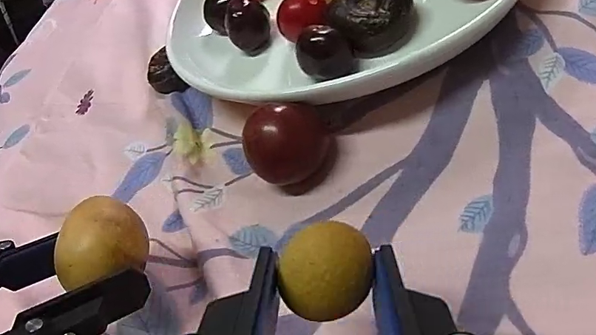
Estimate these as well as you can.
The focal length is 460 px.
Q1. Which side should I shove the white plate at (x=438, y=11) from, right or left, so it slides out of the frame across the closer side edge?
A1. Left.

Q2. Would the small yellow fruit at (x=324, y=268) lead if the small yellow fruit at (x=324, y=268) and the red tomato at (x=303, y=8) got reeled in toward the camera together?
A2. Yes.

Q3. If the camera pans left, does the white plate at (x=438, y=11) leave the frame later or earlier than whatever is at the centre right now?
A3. Earlier.

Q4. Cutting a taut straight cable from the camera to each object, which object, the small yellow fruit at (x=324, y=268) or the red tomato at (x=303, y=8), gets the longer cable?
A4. The red tomato.

